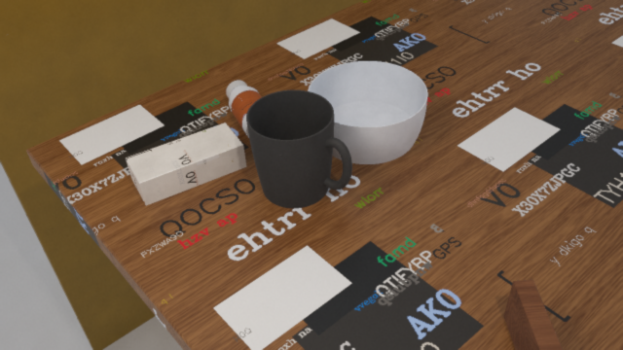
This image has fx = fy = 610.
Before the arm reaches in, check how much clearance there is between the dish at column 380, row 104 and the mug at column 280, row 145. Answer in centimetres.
1.3

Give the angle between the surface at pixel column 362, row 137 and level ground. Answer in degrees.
88

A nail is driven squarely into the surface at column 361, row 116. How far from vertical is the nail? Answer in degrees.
0

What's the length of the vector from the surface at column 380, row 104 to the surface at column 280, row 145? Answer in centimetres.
23.9

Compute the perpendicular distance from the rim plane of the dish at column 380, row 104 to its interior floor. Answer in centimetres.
5.5

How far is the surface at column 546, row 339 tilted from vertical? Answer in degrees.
90

